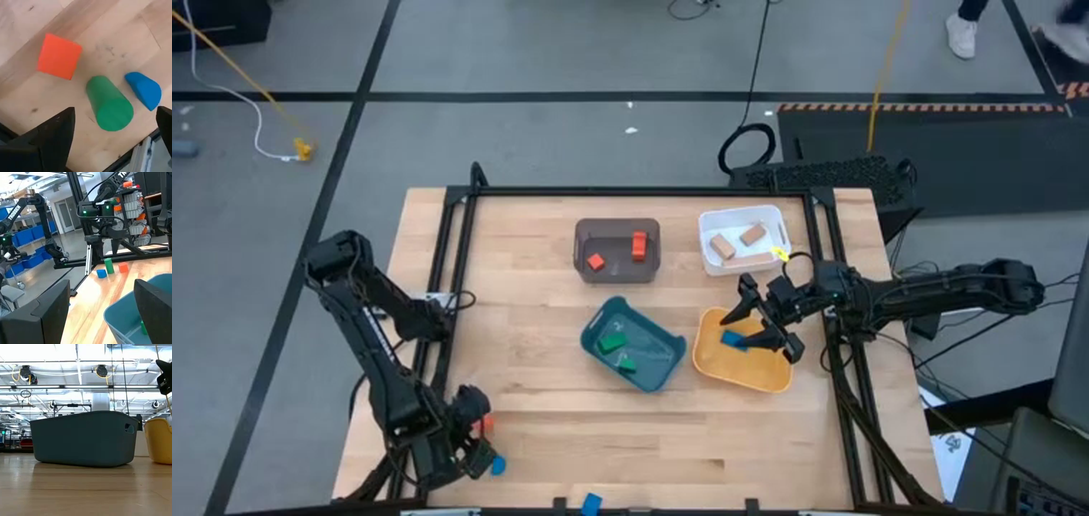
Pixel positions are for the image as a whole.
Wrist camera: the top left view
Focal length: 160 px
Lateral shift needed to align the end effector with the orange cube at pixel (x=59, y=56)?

Left by 4.2 cm.

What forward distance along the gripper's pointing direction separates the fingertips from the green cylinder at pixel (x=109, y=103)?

Approximately 1.1 cm.

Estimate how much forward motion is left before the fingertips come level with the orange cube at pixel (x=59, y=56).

Approximately 2.7 cm.

